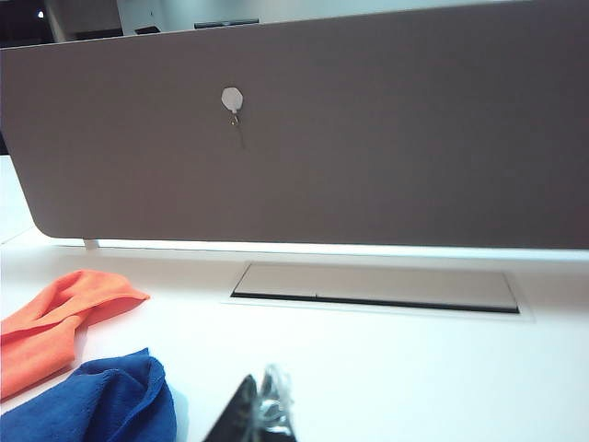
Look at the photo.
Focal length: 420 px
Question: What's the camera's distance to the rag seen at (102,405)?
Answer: 34 cm

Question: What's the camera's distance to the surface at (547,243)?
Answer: 60 cm

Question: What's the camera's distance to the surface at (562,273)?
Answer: 58 cm

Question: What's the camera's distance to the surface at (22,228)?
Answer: 87 cm

